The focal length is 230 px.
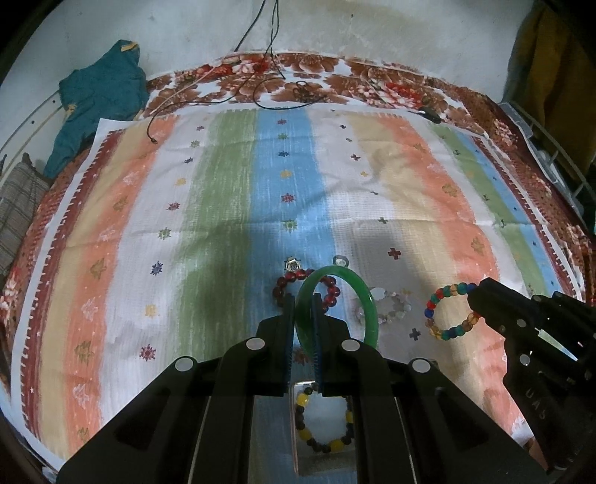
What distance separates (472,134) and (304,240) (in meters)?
0.809

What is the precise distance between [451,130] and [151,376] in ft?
3.066

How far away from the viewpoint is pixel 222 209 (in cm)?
33.1

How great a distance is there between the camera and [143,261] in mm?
270

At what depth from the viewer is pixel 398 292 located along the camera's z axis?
0.275 metres

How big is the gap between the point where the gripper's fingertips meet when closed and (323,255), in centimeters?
17.4

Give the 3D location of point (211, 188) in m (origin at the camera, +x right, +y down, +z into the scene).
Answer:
(-0.152, -0.095, 0.353)

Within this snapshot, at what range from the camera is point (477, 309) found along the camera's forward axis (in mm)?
117

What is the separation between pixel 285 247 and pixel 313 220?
0.060 m

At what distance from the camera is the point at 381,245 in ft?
1.020

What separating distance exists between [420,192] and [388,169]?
0.248ft

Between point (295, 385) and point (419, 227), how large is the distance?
28.9cm

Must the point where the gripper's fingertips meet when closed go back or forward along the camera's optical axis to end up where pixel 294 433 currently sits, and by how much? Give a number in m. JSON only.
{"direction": "forward", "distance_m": 0.049}

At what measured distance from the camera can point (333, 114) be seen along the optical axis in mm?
514

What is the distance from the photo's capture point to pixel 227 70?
61.1cm

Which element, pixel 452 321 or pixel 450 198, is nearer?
pixel 452 321

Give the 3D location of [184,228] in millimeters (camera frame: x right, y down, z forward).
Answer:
(-173, -25, 306)

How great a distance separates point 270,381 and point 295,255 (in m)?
0.237

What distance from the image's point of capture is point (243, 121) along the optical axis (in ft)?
1.532

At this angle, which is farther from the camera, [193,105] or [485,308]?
[193,105]

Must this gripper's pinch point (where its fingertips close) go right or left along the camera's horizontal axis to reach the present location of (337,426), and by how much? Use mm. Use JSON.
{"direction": "right", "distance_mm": 38}

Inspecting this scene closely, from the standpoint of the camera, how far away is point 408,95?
0.620 metres

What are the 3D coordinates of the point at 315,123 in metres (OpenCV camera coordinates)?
(0.031, -0.287, 0.481)

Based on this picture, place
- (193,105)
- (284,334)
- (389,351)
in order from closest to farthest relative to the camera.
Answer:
(284,334) → (389,351) → (193,105)

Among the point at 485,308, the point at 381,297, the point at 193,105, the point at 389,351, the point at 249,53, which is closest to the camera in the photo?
the point at 485,308

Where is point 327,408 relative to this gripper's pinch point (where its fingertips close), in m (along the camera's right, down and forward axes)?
(0.027, 0.137, 0.066)

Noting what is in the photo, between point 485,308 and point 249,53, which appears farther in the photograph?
point 249,53
